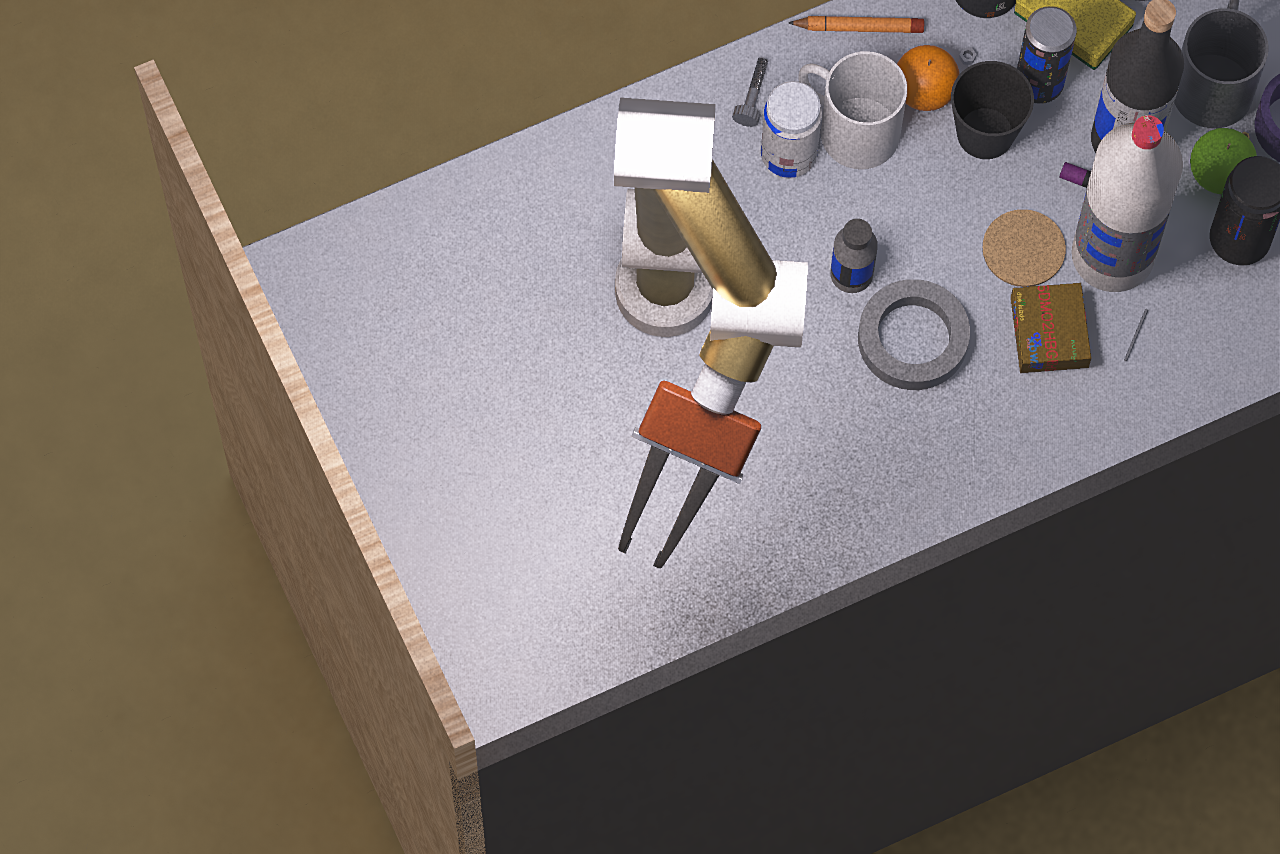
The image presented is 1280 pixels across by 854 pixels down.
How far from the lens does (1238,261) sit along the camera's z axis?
447.6cm

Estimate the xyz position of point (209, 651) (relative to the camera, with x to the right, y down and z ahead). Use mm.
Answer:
(-505, 263, 4999)

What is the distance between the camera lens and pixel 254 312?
395.3cm

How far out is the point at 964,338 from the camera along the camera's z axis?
443.3 centimetres

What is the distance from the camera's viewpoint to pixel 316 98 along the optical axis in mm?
5256

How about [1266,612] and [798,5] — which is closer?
[1266,612]

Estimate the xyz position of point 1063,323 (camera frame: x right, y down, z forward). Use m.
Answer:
(0.441, -0.108, 4.435)

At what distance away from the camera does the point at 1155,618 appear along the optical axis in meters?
4.524

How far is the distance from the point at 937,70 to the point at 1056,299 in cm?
27.7

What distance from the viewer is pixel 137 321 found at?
5.148 m

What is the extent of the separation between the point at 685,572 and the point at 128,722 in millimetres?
903

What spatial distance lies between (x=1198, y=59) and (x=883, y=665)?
2.668ft

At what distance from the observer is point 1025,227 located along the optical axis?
4.500 meters

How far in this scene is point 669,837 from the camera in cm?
443.3

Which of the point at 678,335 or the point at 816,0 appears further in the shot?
the point at 816,0

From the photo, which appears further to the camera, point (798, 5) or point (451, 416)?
point (798, 5)

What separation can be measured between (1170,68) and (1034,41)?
0.165 meters
